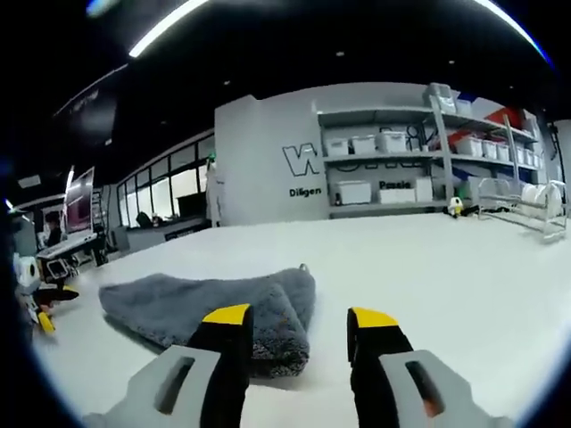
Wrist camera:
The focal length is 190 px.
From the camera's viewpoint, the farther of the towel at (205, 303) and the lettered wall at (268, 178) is the lettered wall.
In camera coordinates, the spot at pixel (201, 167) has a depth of 3.66 meters.
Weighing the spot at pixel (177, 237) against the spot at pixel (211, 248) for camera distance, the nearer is the spot at pixel (211, 248).
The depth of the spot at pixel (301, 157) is 2.64 meters.
